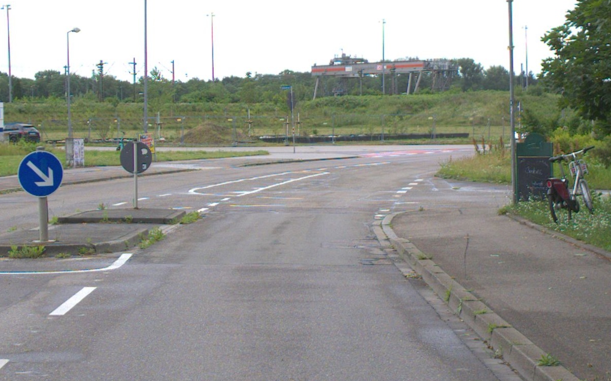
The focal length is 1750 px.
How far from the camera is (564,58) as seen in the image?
24032 mm

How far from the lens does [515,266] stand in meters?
18.8

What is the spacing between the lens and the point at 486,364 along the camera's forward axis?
12.0 metres

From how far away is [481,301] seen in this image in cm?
1517

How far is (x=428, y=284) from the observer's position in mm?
18654

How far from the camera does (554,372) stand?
34.8 ft

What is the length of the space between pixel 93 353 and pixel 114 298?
4.27 m

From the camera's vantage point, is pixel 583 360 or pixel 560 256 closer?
pixel 583 360

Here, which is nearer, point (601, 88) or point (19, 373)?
point (19, 373)

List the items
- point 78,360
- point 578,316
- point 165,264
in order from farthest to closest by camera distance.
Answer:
1. point 165,264
2. point 578,316
3. point 78,360

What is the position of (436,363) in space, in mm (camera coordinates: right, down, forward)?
(897, 1178, 12083)

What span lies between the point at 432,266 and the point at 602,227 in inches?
167

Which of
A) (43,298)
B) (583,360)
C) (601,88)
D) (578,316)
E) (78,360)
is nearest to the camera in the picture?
(583,360)

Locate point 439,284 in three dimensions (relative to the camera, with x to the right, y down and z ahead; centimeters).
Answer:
(139, 96, 1821)

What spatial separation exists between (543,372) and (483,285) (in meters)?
5.95

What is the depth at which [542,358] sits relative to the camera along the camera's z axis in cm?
1137

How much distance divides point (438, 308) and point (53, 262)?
297 inches

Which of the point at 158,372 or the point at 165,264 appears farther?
the point at 165,264

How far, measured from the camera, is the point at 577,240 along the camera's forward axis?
22563 mm

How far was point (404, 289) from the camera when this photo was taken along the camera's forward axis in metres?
18.1

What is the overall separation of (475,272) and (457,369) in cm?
682

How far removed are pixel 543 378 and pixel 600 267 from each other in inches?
307

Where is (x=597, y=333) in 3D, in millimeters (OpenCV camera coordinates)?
(2086, 1014, 12605)
